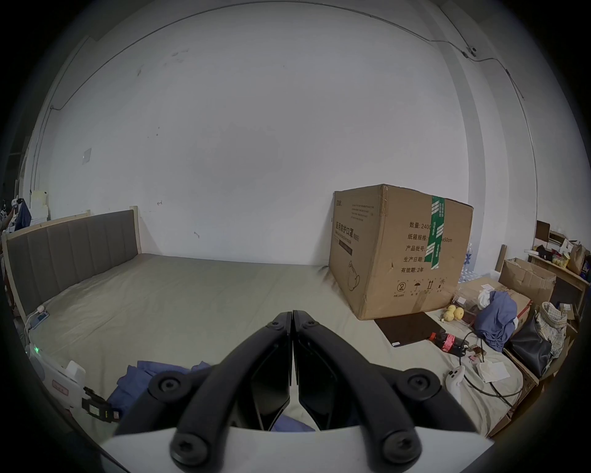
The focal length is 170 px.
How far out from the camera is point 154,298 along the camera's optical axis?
569mm

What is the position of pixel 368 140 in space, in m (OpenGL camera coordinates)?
(0.502, 0.659, -1.017)

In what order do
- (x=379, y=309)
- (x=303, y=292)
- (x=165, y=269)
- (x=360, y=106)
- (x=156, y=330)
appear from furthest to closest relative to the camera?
(x=360, y=106)
(x=165, y=269)
(x=303, y=292)
(x=379, y=309)
(x=156, y=330)

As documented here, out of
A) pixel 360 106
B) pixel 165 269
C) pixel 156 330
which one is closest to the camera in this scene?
pixel 156 330

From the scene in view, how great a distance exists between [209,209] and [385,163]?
125.2 centimetres

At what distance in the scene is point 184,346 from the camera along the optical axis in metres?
0.38

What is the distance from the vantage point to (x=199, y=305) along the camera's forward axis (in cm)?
59.3

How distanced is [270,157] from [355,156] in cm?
56.1

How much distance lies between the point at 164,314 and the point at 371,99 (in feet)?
5.64

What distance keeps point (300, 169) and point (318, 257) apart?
0.59 meters

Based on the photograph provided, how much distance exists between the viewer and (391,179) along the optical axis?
108.2 cm

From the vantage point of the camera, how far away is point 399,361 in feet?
1.21

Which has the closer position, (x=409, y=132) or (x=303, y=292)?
(x=303, y=292)

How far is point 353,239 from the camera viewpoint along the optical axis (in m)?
0.75

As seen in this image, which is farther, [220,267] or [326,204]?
[326,204]

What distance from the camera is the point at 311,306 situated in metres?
0.68

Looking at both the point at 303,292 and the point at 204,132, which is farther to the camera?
the point at 204,132

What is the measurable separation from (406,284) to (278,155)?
0.99 meters

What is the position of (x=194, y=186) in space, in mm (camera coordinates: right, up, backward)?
(-690, 347, -1034)

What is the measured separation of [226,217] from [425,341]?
122.6 centimetres

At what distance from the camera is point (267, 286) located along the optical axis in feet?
2.71

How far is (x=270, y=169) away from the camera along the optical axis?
1.04 meters

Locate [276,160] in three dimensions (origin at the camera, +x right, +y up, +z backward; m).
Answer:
(-0.118, 0.481, -1.032)
